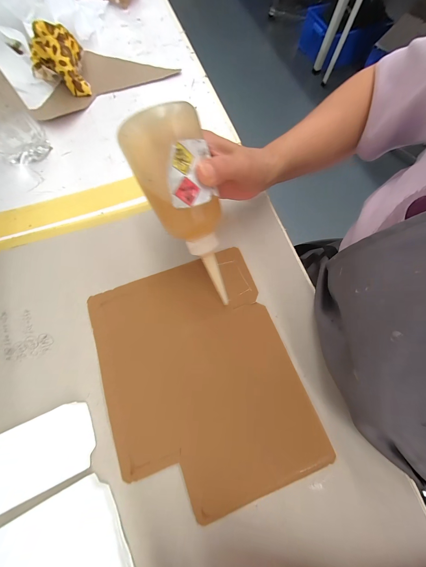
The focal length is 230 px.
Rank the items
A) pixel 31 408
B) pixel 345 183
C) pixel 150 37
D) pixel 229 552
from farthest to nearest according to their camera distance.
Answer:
pixel 150 37
pixel 345 183
pixel 31 408
pixel 229 552

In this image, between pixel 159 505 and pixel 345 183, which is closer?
pixel 159 505

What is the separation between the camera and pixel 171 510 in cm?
20.5

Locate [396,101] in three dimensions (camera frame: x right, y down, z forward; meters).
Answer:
(0.175, -0.174, 0.216)

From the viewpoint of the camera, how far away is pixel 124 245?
28.1 centimetres

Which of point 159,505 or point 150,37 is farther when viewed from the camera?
point 150,37

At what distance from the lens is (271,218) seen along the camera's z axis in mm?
302

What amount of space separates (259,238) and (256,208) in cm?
4.6

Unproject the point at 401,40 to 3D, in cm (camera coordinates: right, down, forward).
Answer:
(136.6, -176.2, 163.6)

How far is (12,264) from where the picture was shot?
0.907ft

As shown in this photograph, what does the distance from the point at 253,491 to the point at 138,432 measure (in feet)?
0.39

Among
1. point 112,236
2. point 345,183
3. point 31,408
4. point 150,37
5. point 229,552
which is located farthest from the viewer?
point 150,37

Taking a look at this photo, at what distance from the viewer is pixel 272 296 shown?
0.876 feet

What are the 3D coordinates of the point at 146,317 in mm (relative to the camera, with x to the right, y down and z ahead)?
(-77, 39, 259)

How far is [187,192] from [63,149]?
0.30 m

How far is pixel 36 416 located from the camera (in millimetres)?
219

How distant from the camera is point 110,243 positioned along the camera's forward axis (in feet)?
0.93

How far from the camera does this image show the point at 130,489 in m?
0.21

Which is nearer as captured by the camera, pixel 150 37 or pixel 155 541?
pixel 155 541

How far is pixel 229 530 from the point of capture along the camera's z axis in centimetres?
19.8

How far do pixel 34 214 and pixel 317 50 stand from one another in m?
2.29

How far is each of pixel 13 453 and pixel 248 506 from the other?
8.65 inches

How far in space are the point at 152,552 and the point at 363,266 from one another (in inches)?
11.82
